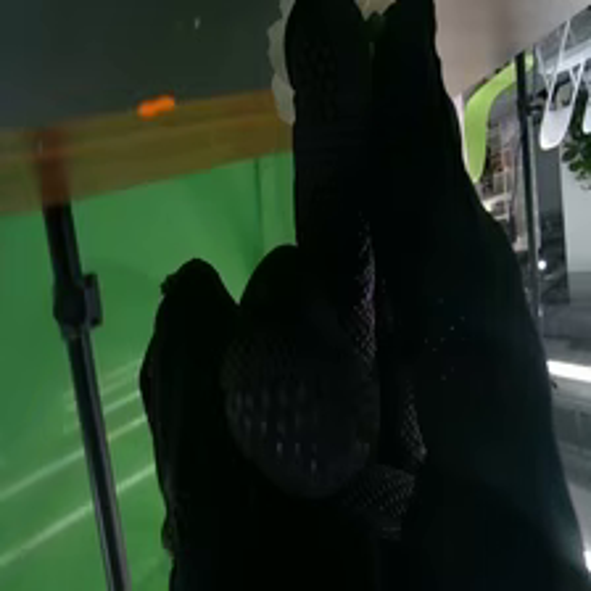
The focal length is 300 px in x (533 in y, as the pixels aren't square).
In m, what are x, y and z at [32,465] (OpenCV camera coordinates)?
(-0.831, 0.304, 0.926)

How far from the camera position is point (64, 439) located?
96.4 centimetres

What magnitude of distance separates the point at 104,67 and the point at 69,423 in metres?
1.098

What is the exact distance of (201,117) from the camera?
21.7cm

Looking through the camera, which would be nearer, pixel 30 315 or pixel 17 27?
pixel 17 27

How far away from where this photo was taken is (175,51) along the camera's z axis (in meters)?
0.152

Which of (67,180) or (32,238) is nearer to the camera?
(67,180)

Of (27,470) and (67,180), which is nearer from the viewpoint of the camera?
(67,180)

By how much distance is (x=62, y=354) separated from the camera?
37.81 inches

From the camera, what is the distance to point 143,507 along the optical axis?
1.058 meters

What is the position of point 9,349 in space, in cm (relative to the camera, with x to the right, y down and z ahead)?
(-88.1, 9.6, 90.2)

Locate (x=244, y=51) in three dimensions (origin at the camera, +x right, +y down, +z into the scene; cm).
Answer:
(-3.1, -7.8, 17.1)

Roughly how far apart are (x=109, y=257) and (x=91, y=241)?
0.059m

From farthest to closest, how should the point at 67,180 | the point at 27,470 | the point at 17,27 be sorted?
the point at 27,470 → the point at 67,180 → the point at 17,27

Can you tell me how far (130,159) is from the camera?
0.781 feet

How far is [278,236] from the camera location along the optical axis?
1332 mm

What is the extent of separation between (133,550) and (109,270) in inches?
22.06

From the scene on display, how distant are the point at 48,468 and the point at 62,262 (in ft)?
3.076

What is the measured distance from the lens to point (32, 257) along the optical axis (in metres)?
0.924

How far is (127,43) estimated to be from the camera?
0.454 ft

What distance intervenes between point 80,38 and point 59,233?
20.2 centimetres

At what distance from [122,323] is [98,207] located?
0.752ft

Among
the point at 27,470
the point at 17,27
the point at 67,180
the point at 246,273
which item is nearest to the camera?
the point at 17,27
